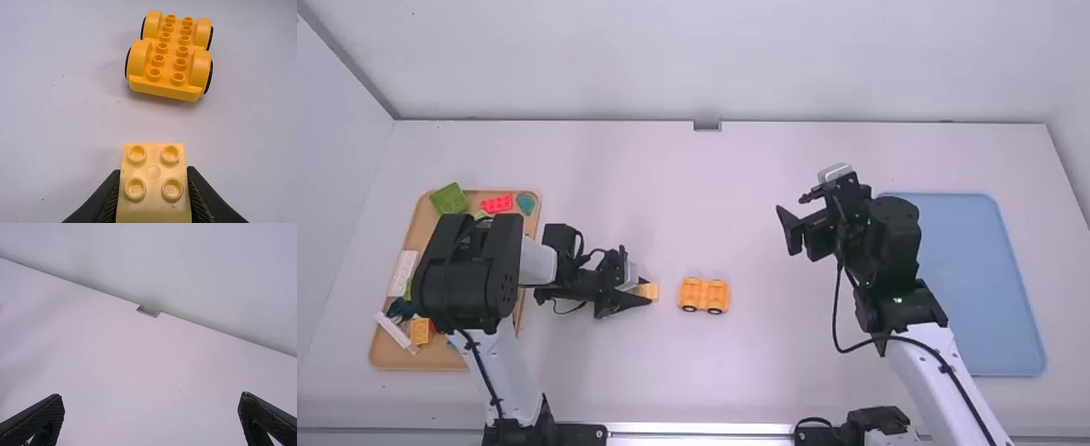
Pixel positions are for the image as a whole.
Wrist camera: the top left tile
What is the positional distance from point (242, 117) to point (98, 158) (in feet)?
0.352

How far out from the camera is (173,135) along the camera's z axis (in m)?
0.123

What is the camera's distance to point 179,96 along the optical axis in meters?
0.125

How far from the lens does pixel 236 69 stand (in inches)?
6.63

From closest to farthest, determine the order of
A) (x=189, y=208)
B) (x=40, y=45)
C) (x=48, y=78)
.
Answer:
1. (x=189, y=208)
2. (x=48, y=78)
3. (x=40, y=45)

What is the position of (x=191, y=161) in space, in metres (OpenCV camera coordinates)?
(0.024, 0.030, 0.113)

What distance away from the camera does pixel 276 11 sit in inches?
9.62

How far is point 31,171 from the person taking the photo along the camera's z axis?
4.09 inches

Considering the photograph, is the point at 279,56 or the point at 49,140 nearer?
the point at 49,140

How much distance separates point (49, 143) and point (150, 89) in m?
0.074

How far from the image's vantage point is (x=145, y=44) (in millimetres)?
127

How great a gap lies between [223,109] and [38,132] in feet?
0.433

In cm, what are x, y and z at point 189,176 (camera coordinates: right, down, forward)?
(1.7, 2.9, 8.2)

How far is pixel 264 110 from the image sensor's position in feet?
0.464

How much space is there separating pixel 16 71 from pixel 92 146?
10.0 cm

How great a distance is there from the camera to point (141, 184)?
0.082m

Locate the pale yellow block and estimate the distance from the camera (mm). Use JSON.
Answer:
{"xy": [154, 182], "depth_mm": 84}

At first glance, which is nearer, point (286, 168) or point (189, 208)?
point (189, 208)
